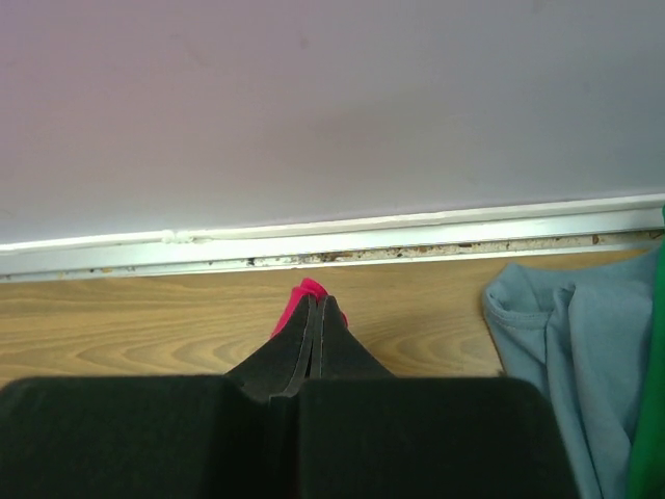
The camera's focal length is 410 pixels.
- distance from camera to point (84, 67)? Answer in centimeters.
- Its depth is about 17.2 centimeters.
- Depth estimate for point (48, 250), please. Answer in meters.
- Its depth is about 0.383 meters.
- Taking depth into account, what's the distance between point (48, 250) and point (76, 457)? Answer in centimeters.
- 43.5 centimeters
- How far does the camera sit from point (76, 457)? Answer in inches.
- 1.2 inches or so.
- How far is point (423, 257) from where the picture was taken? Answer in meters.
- 0.301 meters.
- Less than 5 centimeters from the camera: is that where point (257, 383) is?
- No
